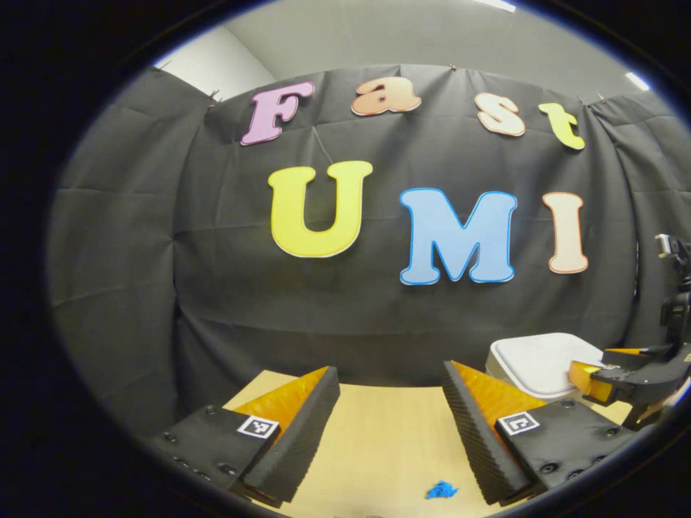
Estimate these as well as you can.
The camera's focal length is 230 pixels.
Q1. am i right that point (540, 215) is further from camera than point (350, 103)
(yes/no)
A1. No

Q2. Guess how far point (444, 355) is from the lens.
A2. 68.4 cm

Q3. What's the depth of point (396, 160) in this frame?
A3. 71.2 cm

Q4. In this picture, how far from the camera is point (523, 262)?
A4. 62.6 cm

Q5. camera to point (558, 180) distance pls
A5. 57.7 cm

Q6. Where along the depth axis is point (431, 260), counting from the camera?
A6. 69.4 cm

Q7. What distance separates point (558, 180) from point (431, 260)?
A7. 69.6 cm

